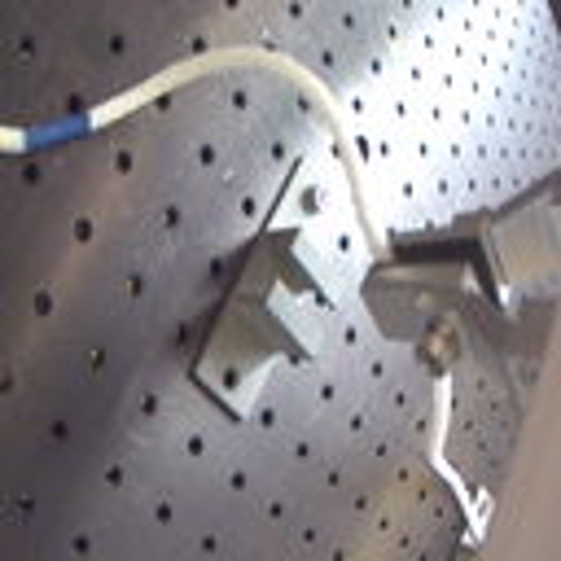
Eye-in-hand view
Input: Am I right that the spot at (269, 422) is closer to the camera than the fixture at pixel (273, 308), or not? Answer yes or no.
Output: no
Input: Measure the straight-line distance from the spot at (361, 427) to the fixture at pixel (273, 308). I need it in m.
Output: 0.094 m
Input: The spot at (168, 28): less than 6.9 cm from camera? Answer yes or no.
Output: no
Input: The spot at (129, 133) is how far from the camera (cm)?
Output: 16.2 cm
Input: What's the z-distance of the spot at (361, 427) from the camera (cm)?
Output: 23.3 cm
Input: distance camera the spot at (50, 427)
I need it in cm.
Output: 14.7 cm
